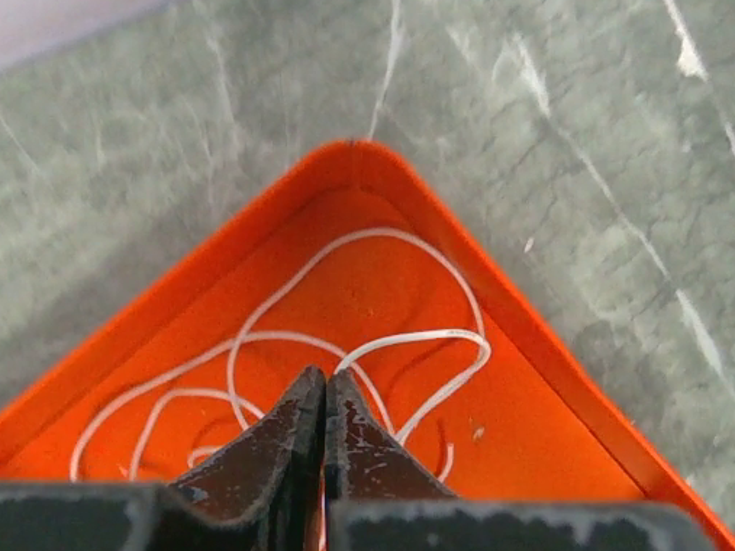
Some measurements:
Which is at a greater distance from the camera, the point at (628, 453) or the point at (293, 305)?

the point at (293, 305)

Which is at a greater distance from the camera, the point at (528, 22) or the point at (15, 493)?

the point at (528, 22)

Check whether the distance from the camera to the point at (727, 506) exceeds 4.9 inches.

yes

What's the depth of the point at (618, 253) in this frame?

9 inches

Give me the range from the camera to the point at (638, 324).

9 inches

